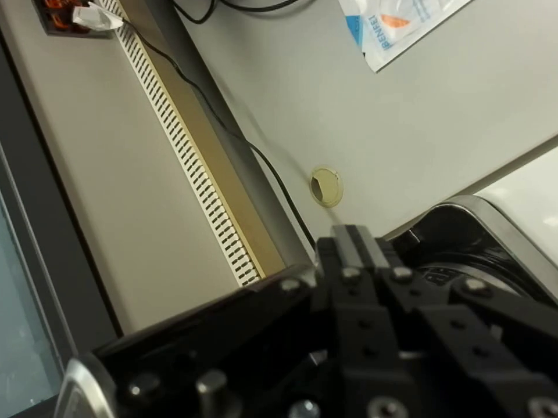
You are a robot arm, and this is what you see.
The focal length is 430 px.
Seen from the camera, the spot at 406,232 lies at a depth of 38.8 cm.
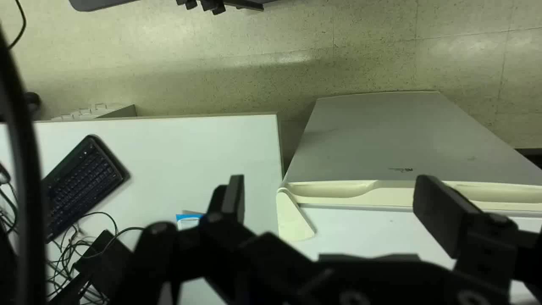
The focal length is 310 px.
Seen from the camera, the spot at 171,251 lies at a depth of 9.5 cm.
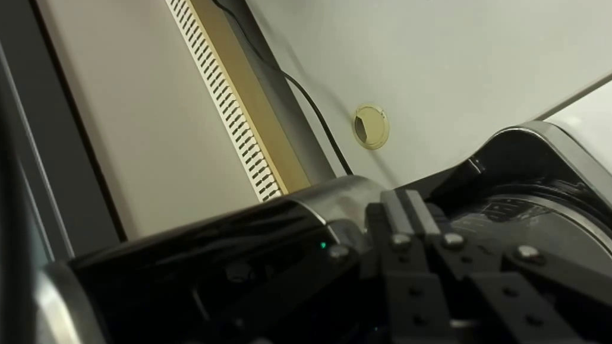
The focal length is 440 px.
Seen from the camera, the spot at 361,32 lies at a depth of 61.7 cm.
